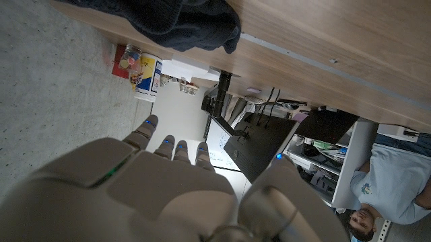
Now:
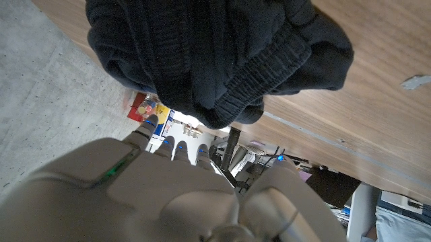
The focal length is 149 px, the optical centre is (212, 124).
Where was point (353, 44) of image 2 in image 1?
out of view
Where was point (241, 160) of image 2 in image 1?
[241, 113]
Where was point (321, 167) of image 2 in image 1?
[320, 108]
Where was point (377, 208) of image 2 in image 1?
[374, 144]
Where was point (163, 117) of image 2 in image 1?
[149, 70]
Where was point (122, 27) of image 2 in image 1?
out of view
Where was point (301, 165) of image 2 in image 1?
[300, 109]
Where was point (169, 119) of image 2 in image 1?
[156, 71]
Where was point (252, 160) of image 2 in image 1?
[252, 111]
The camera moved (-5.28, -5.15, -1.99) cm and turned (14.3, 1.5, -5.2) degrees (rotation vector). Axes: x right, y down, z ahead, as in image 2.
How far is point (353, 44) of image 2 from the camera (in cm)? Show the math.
Match in image 1: out of view, so can't triangulate
Depth by eye ≈ 12.9 cm
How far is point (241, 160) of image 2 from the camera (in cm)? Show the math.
Match in image 1: (241, 113)
Lens distortion: small
Without the rotation = (241, 113) rotated by (-14.3, -1.5, 5.2) degrees = (237, 153)
Shift in y = 153 − 160 = -7 px, too small to triangulate
Depth by eye ≈ 161.3 cm
